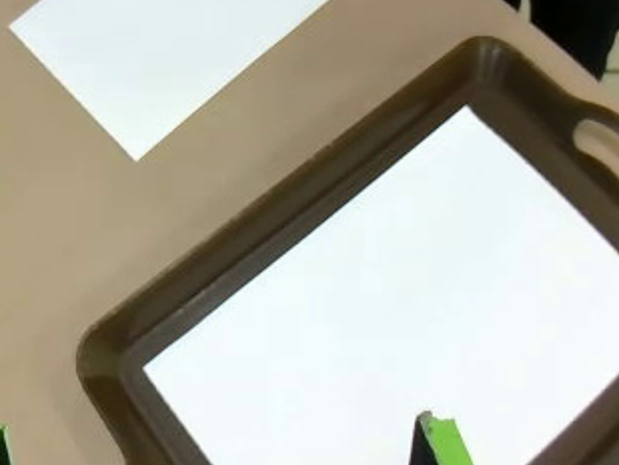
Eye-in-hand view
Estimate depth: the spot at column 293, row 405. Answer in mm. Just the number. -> 462
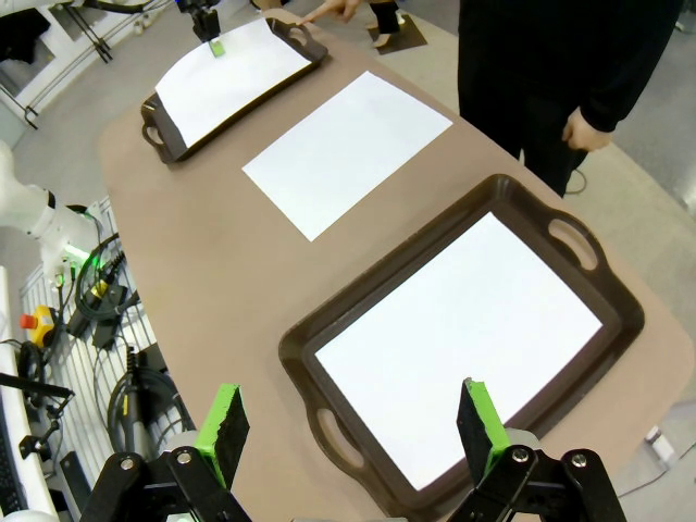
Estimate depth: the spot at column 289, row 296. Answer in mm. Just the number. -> 535
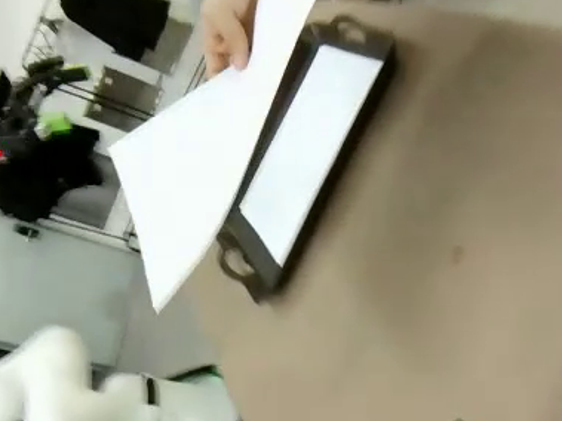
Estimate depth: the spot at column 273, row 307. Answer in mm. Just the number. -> 719
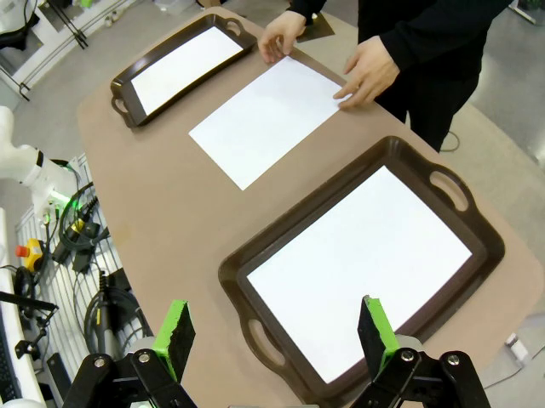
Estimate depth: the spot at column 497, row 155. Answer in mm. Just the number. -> 1356
